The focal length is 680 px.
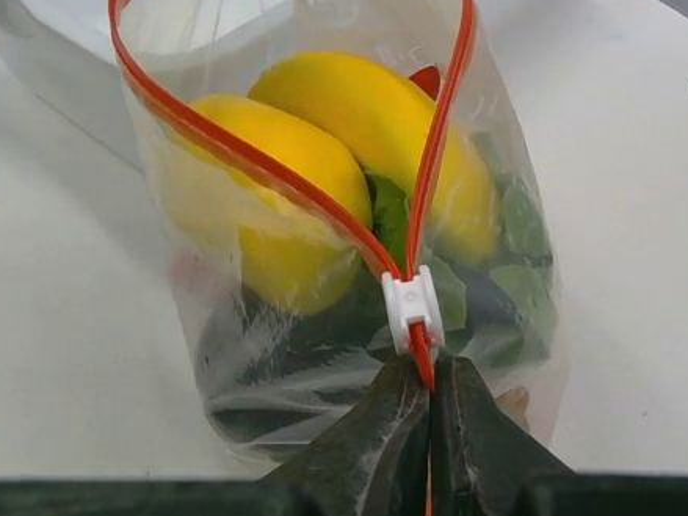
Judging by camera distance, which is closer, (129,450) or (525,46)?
(129,450)

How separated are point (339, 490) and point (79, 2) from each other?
0.581m

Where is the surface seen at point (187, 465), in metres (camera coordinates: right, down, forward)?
(-0.081, 0.109, 0.365)

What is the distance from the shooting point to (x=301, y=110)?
254 mm

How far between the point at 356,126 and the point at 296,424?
0.102m

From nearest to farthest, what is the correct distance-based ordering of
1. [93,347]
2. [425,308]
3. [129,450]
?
[425,308] → [129,450] → [93,347]

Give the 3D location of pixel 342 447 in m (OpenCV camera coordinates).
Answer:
(0.000, 0.026, 0.093)

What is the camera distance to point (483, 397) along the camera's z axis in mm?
113

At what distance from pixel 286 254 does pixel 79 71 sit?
0.284m

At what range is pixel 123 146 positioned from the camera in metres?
0.501

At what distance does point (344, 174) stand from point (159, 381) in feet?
0.746

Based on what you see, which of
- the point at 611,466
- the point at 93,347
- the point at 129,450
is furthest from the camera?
the point at 93,347

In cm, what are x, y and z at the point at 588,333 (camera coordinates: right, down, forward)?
(14.7, 4.5, 38.8)

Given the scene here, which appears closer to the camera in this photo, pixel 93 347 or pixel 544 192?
pixel 93 347

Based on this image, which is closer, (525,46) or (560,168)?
(560,168)

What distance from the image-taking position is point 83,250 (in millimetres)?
464

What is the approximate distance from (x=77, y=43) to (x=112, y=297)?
0.509ft

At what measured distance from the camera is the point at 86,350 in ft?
1.363

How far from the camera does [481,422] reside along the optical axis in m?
0.100

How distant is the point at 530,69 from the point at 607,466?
33.7 centimetres

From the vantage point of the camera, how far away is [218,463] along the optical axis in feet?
1.193

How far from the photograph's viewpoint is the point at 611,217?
0.442 meters

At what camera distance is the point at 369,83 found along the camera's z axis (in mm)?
239
